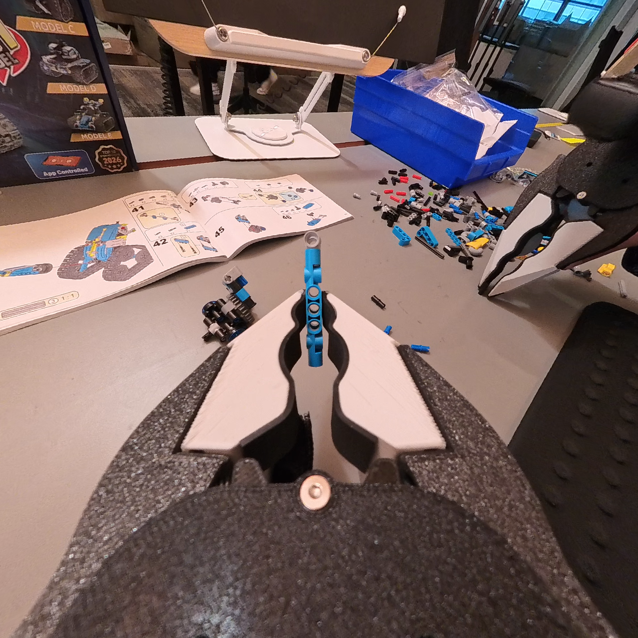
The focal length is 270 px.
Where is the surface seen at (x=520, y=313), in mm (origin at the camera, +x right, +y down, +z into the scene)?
(223, -6, 297)

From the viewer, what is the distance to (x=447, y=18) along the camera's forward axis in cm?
110.4

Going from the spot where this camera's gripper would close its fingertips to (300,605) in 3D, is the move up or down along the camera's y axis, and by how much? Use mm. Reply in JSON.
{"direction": "down", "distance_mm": 56}

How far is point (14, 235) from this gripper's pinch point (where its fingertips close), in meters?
0.294

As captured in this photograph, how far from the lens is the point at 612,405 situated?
211 mm

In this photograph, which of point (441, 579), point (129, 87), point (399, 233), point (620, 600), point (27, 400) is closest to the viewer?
point (441, 579)

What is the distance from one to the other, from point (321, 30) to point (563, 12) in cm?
717.6

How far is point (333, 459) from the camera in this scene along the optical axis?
0.571 ft

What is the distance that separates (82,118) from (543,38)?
723.0 centimetres

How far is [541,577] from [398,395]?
0.041m

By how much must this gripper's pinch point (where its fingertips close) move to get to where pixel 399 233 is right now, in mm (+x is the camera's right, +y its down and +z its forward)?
(104, -96, 192)

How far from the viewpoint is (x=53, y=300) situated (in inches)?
8.19

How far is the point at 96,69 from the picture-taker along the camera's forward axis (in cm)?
25.7

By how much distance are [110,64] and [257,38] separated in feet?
12.378

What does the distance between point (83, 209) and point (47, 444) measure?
244mm

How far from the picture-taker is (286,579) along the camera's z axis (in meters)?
0.041

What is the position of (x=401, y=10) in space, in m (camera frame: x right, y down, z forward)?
(0.113, -0.421, 0.365)

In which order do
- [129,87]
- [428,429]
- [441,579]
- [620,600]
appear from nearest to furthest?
[441,579], [428,429], [620,600], [129,87]

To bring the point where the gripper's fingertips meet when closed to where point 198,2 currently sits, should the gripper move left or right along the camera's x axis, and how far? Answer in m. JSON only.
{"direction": "left", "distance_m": 0.126}

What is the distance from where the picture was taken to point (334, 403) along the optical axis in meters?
0.075

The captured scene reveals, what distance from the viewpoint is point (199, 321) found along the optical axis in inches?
8.74

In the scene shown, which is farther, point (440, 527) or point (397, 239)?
point (397, 239)

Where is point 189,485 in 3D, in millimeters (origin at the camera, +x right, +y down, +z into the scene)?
(-27, 35, 56)

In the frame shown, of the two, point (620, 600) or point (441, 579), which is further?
point (620, 600)

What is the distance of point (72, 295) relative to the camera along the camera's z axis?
0.213 meters

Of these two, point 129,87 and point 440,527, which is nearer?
point 440,527

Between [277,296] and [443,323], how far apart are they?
0.167 meters
